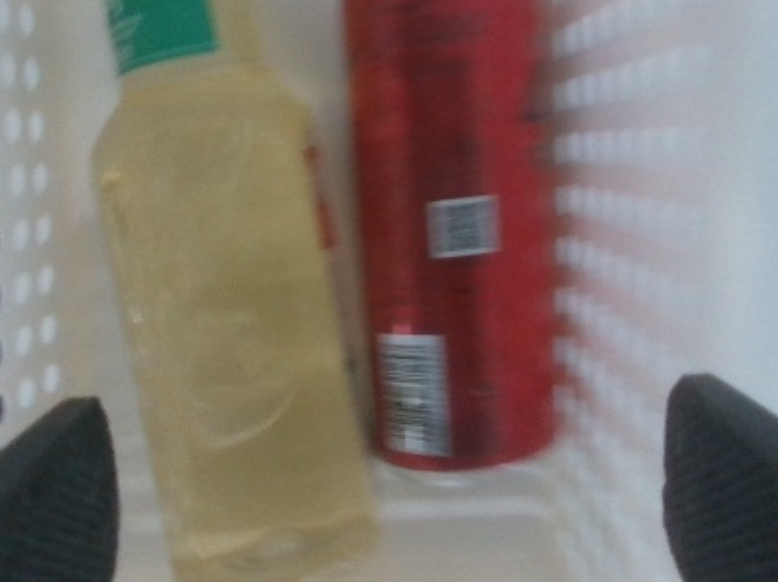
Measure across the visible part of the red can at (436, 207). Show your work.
Physical size ~ 5.3 cm
Opposite edges: (357, 213), (552, 200)
Size in the image = sqrt((552 - 357)**2 + (213 - 200)**2) = 195 px
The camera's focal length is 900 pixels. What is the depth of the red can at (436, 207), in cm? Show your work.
Depth = focal length * physical size / size in the image = 900 * 5.3 / 195 = 24.5 cm
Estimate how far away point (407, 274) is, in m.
0.236
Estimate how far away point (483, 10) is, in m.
0.227
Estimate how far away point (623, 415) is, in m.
0.244
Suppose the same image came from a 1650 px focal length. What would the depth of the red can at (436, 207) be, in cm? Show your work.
Depth = focal length * physical size / size in the image = 1650 * 5.3 / 195 = 44.8 cm
